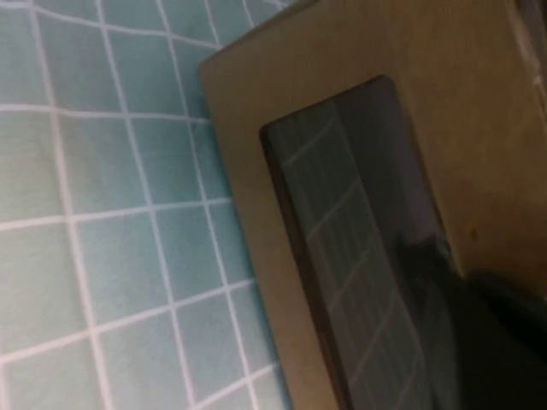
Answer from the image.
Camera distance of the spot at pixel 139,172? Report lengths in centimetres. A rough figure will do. 26 cm.
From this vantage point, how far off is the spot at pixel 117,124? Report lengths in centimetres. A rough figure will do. 26 cm.
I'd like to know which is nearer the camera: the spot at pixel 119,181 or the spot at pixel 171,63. The spot at pixel 119,181.
